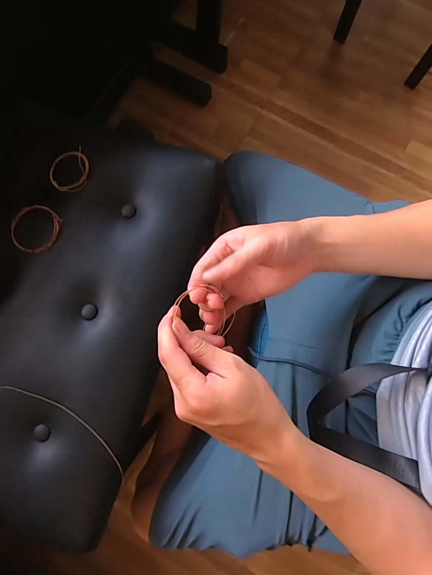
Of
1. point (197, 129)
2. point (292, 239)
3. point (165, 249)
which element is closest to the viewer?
point (292, 239)

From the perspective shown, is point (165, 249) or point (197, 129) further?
point (197, 129)

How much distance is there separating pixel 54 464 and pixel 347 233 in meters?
0.435

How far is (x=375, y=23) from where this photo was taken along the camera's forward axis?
1155mm

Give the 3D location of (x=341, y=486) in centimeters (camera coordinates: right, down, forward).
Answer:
(10.4, 16.4, 25.4)

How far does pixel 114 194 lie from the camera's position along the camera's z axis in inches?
17.12

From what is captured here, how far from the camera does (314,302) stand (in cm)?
42.0

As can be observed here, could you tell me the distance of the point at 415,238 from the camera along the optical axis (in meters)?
0.319

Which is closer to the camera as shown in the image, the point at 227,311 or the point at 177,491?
the point at 227,311

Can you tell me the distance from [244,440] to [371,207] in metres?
0.378

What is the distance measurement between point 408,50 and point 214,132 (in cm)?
78.2

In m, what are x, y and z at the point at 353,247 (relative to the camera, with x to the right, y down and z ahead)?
(0.141, -0.041, 0.316)

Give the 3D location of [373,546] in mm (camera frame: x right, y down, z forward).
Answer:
(138, 227, 270)

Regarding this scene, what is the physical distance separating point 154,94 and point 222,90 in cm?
24.4

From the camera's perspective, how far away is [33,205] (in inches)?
16.52

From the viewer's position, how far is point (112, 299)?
1.314ft

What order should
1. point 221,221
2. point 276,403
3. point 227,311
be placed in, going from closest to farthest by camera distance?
point 276,403 → point 227,311 → point 221,221

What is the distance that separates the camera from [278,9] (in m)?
1.163

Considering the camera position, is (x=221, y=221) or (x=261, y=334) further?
(x=221, y=221)

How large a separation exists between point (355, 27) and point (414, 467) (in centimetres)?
143.9

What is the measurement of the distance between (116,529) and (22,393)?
2.272ft

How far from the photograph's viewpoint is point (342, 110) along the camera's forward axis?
1058 mm

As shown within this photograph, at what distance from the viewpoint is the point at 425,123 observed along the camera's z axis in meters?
1.050
